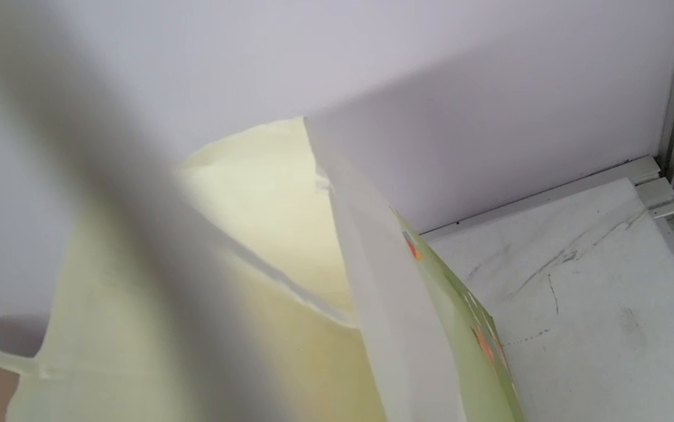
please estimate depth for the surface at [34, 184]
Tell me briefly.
The estimated depth of the surface at [34, 184] from the camera is 39.9 centimetres.
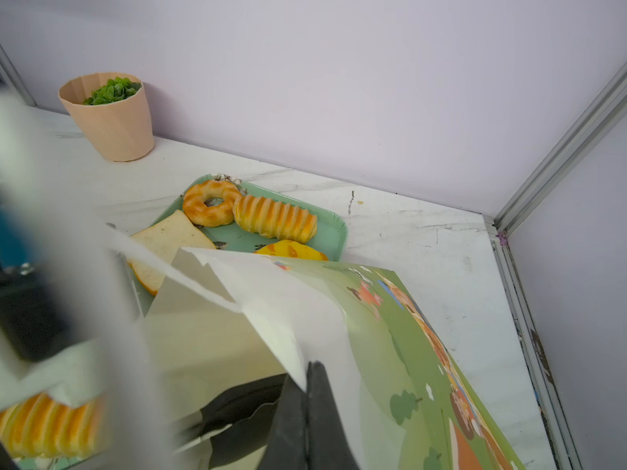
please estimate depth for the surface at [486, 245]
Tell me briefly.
The estimated depth of the surface at [486, 245] from the camera is 51.3 centimetres.
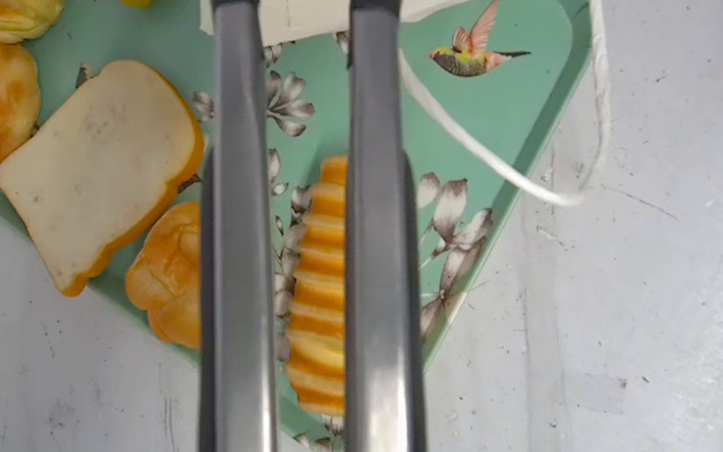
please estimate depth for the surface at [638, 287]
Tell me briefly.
The estimated depth of the surface at [638, 287] from the camera is 34.7 centimetres.
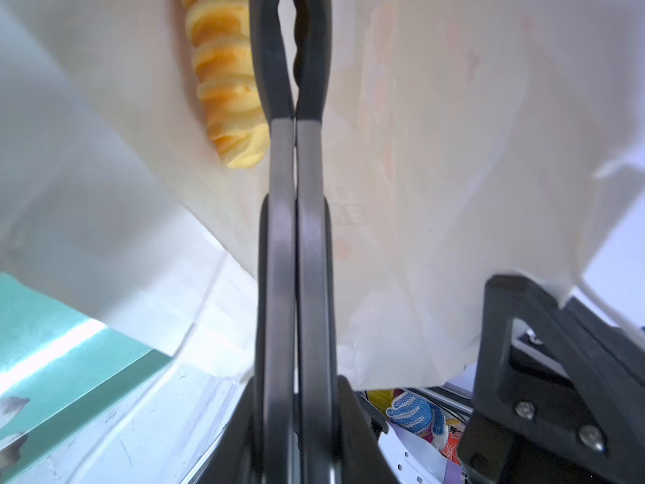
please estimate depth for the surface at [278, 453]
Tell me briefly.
The estimated depth of the surface at [278, 453] from the camera is 6.2 centimetres.
